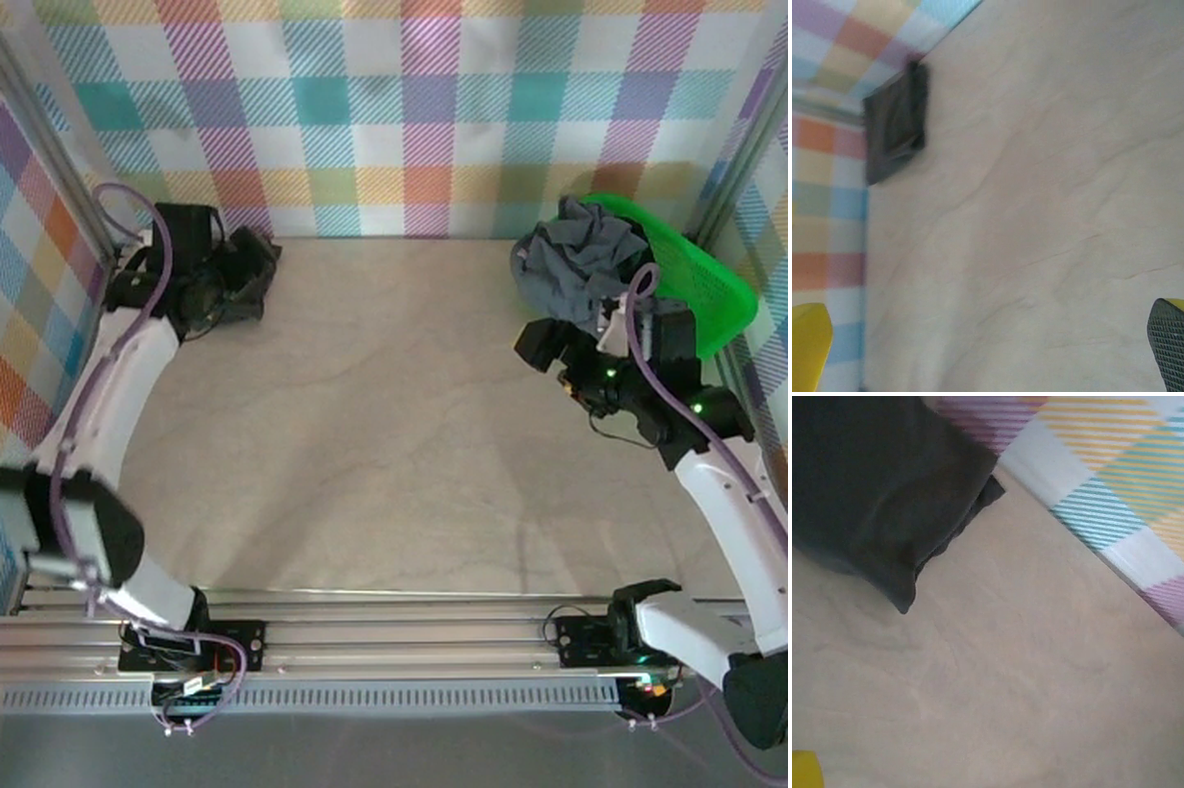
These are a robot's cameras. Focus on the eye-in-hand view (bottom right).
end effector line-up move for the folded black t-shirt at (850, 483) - 12.6 centimeters to the left; 4.5 centimeters up
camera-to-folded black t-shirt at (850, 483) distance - 30.0 centimeters
